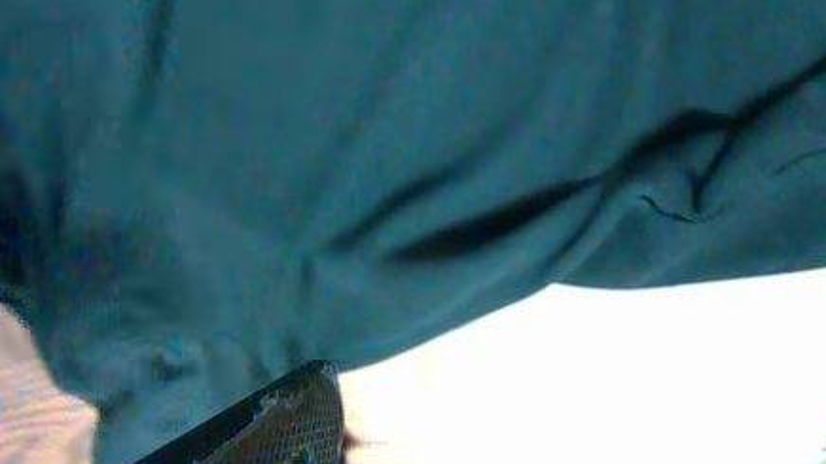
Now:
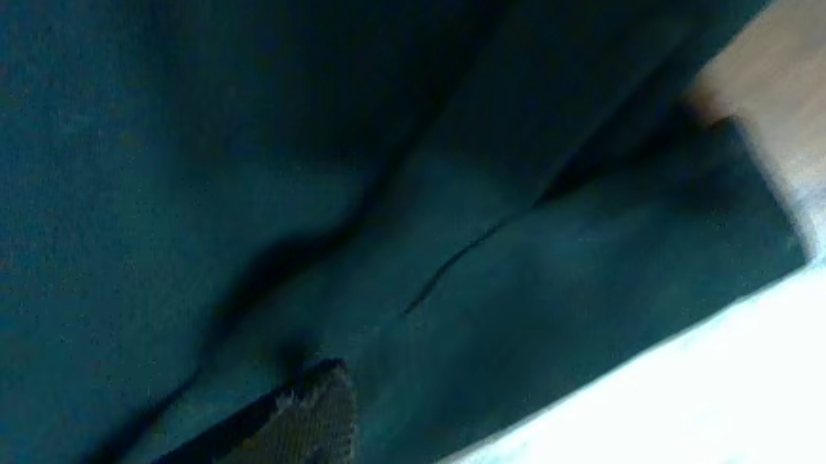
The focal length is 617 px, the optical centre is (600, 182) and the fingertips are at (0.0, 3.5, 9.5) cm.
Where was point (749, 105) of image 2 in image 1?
out of view
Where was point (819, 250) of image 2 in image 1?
out of view
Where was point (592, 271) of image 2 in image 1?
out of view
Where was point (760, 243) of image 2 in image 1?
out of view
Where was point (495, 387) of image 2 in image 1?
[795, 240]
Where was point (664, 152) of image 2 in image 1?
out of view
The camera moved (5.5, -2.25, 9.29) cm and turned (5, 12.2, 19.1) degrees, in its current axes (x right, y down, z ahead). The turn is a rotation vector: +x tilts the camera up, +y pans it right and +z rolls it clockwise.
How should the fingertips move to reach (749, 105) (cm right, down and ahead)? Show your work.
Same point in image 1: out of view, so can't triangulate
Depth by eye ≈ 14.5 cm
Right of the camera = (x − centre x) × depth ÷ focal length = (749 − 600) × 14.5 ÷ 617 = 3.5 cm
Down from the camera = (y − centre y) × depth ÷ focal length = (105 − 182) × 14.5 ÷ 617 = -1.8 cm
Offset = (right, down, depth) − fingertips = (3.5, -1.8, 14.5) − (0.0, 3.5, 9.5) = (3.5, -5.3, 5.0) cm
Between the fingers? no
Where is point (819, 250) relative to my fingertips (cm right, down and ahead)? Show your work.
Same point in image 1: out of view, so can't triangulate
Depth by eye ≈ 15.3 cm
Right of the camera = (x − centre x) × depth ÷ focal length = (819 − 600) × 15.3 ÷ 617 = 5.4 cm
Down from the camera = (y − centre y) × depth ÷ focal length = (250 − 182) × 15.3 ÷ 617 = 1.7 cm
Offset = (right, down, depth) − fingertips = (5.4, 1.7, 15.3) − (0.0, 3.5, 9.5) = (5.4, -1.8, 5.8) cm
Between the fingers? no
